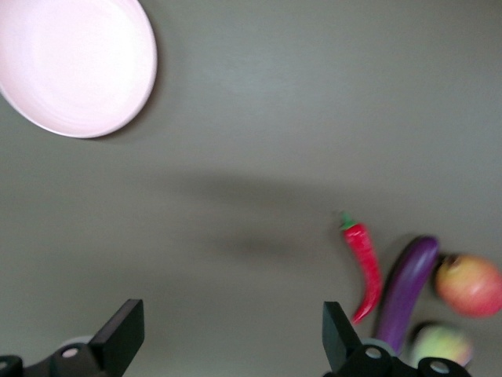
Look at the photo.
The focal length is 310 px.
**Question:** Tell me: right or left, which way does the pink plate @ (79,58) have to move to be centred across the width of the photo?
**Answer:** right

**Question:** To reach the pink plate @ (79,58), does the red apple-like fruit @ (467,279) need to go left or right, judging by the image?
**Answer:** left

**Question:** If the gripper moves to the left, does it get farther from the purple eggplant? Yes or no?
**Answer:** yes

**Question:** camera fixed. does the red chili pepper move left or right to get centred horizontally?
**Answer:** left

**Question:** For the pink plate @ (79,58) to reach the red chili pepper, which vertical direction in the image does it need to move?
**Answer:** down

